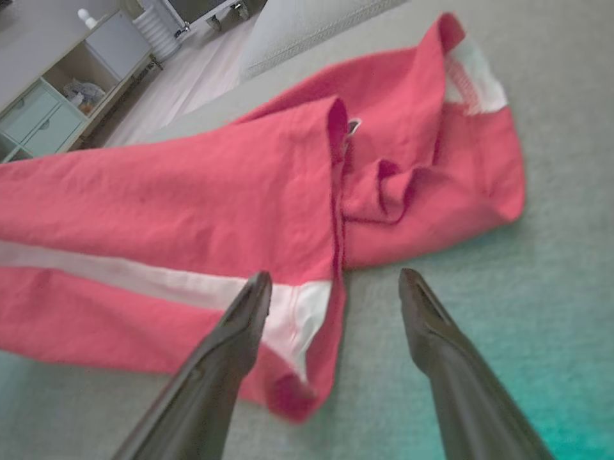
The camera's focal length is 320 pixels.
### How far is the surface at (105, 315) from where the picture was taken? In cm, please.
15.6

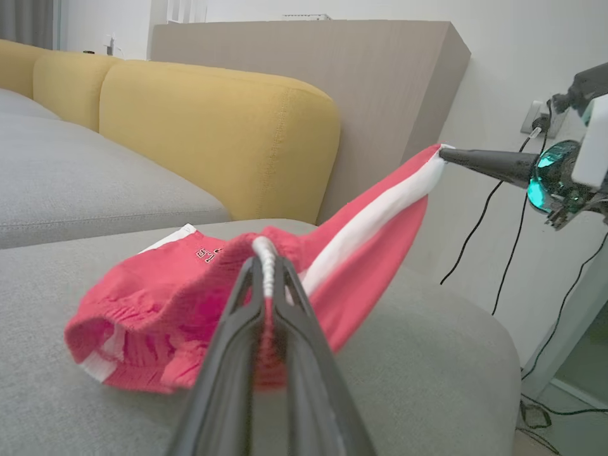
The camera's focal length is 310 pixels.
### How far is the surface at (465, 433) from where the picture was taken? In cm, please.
26.8

